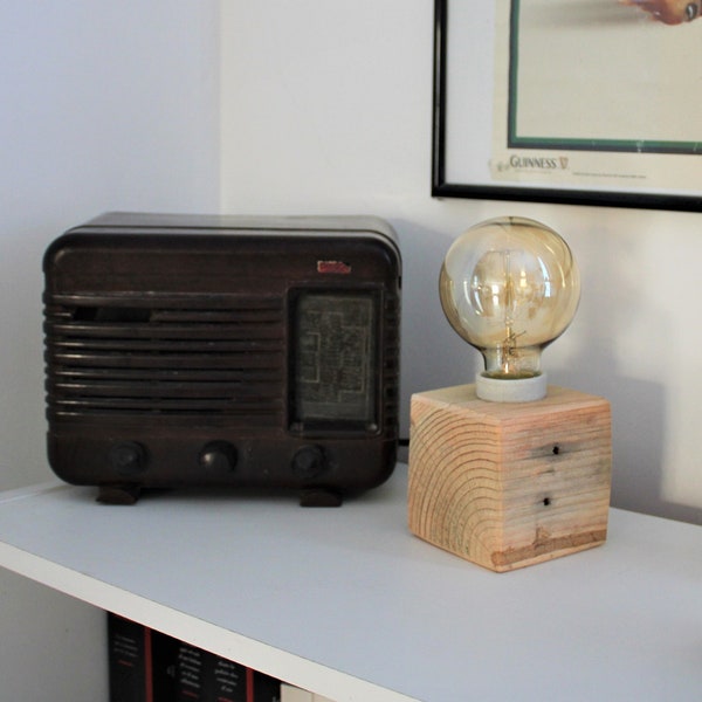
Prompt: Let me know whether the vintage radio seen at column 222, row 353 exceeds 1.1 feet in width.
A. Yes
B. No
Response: B

